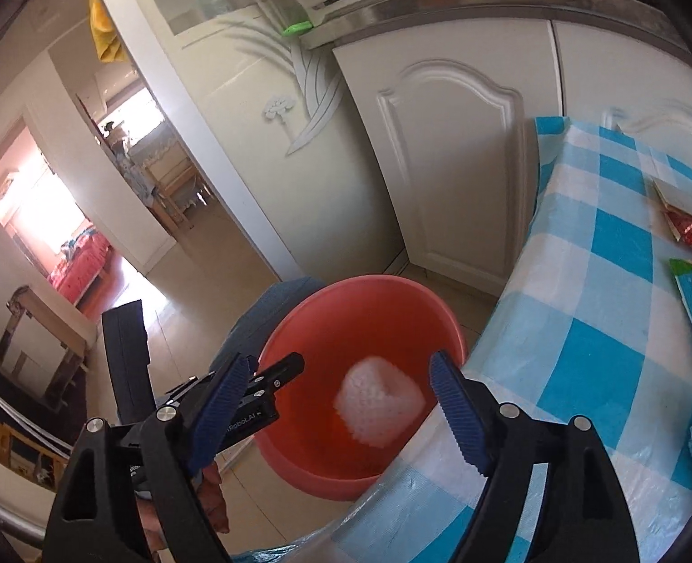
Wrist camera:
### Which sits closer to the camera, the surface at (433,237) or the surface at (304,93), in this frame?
The surface at (304,93)

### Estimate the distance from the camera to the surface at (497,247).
Approximately 53.8 centimetres

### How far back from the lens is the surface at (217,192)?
Approximately 44.2 centimetres

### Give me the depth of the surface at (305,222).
Approximately 64.0 centimetres

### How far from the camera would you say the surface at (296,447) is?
Approximately 24.1 centimetres

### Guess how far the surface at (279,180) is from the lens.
Approximately 55.2 centimetres

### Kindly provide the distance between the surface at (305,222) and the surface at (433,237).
Approximately 31.8 centimetres

